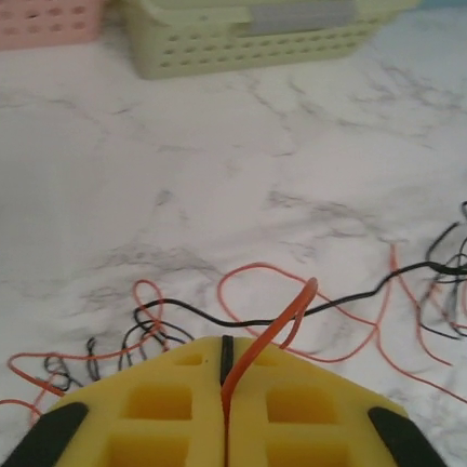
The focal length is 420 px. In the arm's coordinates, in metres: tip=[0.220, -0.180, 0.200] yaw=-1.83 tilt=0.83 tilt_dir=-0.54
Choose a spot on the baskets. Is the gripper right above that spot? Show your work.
Baskets: at (248, 26)
Going straight down, the gripper lands at: (143, 354)
Offset right in the image ≈ 0.044 m
Offset up in the image ≈ 0.195 m
Image right, in the arm's axes = (cos(yaw), sin(yaw)) = (cos(-1.83), sin(-1.83)) = (-0.256, -0.967)
Image up, in the arm's axes = (-sin(yaw), cos(yaw)) = (0.967, -0.256)
Move = offset right × image right + offset up × image up = 0.044 × (-0.256, -0.967) + 0.195 × (0.967, -0.256) = (0.177, -0.092) m
Target = tip + move = (0.220, -0.180) + (0.177, -0.092) = (0.397, -0.272) m
Distance to move = √(0.177² + (-0.092)²) = 0.199 m
Lined up (within 0.02 m)? 0.199 ≥ 0.02, so no
